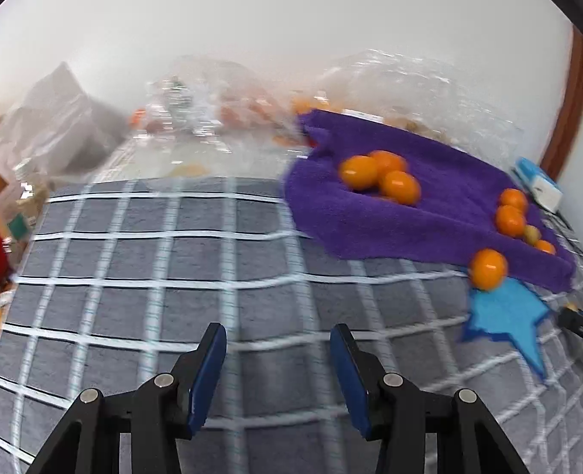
the towel @ x=411, y=218 depth:
0.164 metres
measured depth of the spot at pixel x=317, y=254:
0.173 metres
range to the spot at pixel x=245, y=347:
0.122 metres
the spot at pixel x=182, y=151/the spot at pixel x=332, y=222 closer to camera:
the spot at pixel x=332, y=222
the spot at pixel x=149, y=156 depth beyond the spot at pixel x=388, y=341:
0.074 metres
depth at the spot at pixel x=394, y=346:
0.133 metres
the spot at pixel x=317, y=254 / the towel @ x=411, y=218 distance:
0.069 metres
